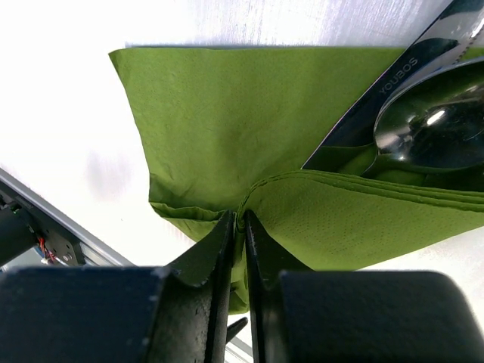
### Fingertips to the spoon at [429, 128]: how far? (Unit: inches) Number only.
3.6

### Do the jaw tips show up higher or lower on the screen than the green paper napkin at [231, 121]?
lower

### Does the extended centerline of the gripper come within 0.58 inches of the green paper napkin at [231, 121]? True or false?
false

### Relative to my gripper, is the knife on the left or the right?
right

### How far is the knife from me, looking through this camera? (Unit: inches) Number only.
3.5

